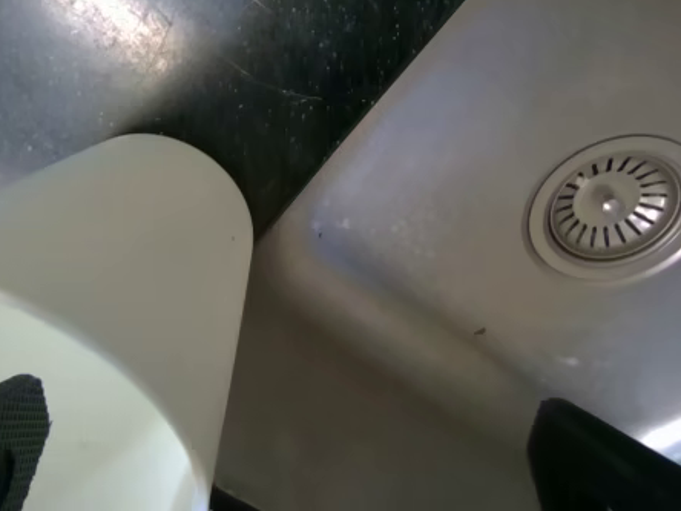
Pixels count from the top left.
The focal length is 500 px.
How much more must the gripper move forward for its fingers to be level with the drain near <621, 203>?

About 22.5cm

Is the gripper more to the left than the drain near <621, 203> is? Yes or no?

Yes

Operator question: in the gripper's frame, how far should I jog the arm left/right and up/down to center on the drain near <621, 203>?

20.8cm right, then 5.4cm down

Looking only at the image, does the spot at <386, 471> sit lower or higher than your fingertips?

Lower

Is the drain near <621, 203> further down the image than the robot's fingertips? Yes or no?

No

